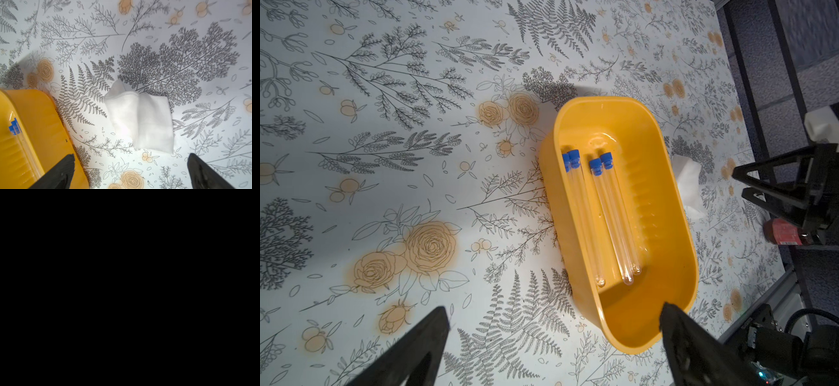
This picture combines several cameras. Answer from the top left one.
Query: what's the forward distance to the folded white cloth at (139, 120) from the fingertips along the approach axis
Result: Approx. 7.3 centimetres.
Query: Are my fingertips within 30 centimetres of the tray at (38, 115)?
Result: Yes.
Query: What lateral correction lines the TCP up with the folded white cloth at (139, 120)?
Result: Right by 1.4 centimetres.
